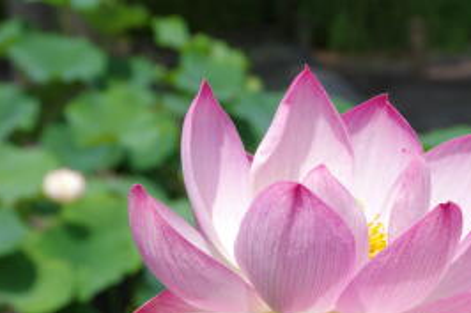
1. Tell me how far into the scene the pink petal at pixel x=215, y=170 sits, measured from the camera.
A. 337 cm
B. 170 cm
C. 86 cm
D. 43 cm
C
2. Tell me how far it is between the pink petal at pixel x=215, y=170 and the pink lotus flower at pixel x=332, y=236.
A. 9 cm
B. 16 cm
A
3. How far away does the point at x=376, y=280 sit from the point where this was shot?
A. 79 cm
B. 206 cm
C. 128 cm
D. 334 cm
A
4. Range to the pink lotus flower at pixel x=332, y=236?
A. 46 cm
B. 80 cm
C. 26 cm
B
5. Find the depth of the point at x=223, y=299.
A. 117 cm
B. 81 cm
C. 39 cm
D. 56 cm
B
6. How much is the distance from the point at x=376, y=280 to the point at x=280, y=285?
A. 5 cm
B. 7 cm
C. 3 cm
A
